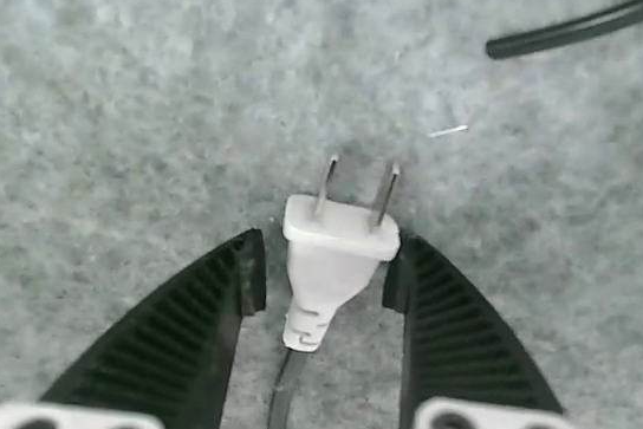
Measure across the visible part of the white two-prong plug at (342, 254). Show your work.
Actual size ≈ 2.5 cm
Opposite edges: (288, 254), (396, 254)
Apparent size = 396 - 288 = 108 px
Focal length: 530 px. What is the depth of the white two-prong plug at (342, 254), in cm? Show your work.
Distance from the camera = focal length * actual size / apparent size = 530 * 2.5 / 108 = 12.3 cm
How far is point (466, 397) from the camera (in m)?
0.081
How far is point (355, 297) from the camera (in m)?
0.138
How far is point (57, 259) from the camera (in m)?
0.133
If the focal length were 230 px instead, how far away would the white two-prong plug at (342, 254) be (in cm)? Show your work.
Distance from the camera = focal length * actual size / apparent size = 230 * 2.5 / 108 = 5.3 cm
